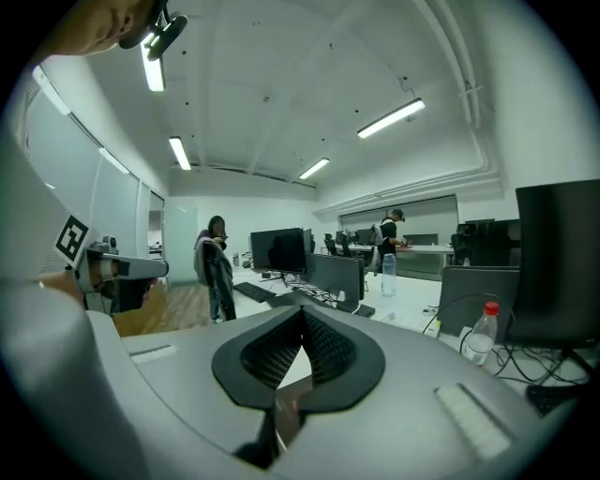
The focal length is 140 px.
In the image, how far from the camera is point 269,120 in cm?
214.0

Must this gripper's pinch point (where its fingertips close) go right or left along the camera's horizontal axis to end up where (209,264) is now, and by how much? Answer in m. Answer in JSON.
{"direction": "left", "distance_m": 0.576}

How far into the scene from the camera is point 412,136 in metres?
2.203

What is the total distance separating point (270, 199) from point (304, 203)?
1.307m

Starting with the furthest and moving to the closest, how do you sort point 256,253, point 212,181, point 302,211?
1. point 302,211
2. point 212,181
3. point 256,253

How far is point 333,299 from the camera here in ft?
2.522

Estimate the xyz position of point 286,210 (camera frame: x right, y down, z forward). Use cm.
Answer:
(-50.2, -91.0, 477.8)

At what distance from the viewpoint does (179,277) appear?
2.991 m

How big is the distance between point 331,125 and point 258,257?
2945mm

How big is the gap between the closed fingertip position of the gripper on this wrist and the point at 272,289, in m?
1.011

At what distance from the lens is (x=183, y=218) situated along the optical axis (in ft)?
10.370

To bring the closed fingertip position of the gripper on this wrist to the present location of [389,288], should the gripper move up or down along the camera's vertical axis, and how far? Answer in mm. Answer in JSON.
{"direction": "down", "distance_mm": 244}

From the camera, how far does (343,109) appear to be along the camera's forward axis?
1991 mm

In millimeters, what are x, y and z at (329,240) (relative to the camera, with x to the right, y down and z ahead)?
(816, 104, 3966)

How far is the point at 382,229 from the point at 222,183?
437.2 cm

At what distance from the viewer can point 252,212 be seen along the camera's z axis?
4180 mm

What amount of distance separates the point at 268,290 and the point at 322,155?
3683mm

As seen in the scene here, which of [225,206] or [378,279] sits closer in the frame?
[378,279]

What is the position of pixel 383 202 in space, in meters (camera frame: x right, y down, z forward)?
(2.159, -0.883, 3.309)

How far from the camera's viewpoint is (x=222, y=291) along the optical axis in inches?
29.10

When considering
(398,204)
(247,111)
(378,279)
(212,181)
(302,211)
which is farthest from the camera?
(302,211)

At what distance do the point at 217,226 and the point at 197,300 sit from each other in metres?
1.733

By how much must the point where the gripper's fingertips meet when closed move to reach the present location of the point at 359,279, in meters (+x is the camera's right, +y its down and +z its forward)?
(0.303, 0.165, 0.560)

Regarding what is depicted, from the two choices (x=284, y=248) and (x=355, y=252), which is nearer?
(x=284, y=248)

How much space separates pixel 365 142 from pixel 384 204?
1.652 m

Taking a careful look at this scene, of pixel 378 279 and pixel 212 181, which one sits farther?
pixel 212 181

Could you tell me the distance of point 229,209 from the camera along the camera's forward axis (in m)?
3.824
